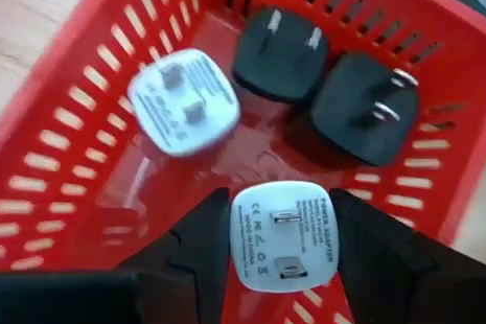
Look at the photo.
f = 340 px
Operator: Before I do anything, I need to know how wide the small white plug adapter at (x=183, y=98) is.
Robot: 3.0 cm
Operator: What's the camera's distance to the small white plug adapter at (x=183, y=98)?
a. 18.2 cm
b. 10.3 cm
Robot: b. 10.3 cm
